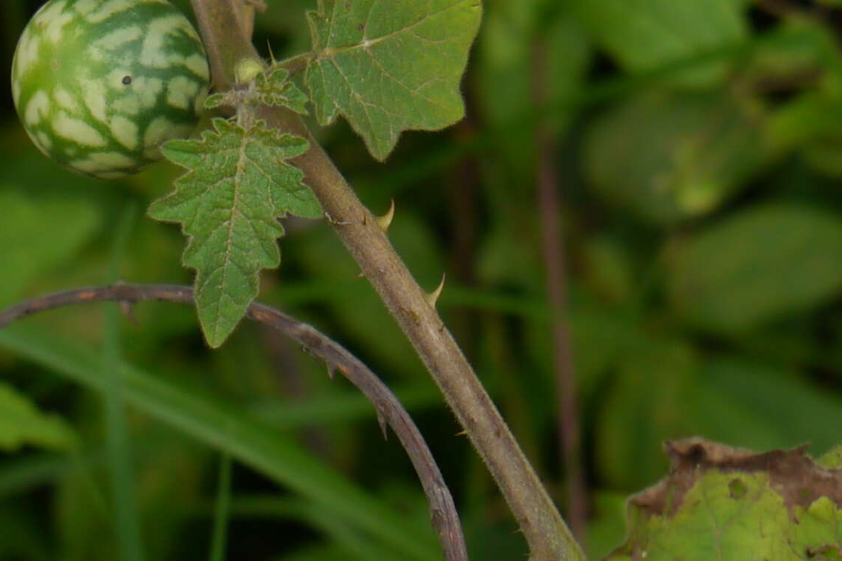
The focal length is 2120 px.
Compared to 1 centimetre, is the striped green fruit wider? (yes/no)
Yes.
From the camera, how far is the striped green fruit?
23.5 centimetres.
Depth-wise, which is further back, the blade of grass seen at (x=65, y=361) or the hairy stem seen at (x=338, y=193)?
The blade of grass.
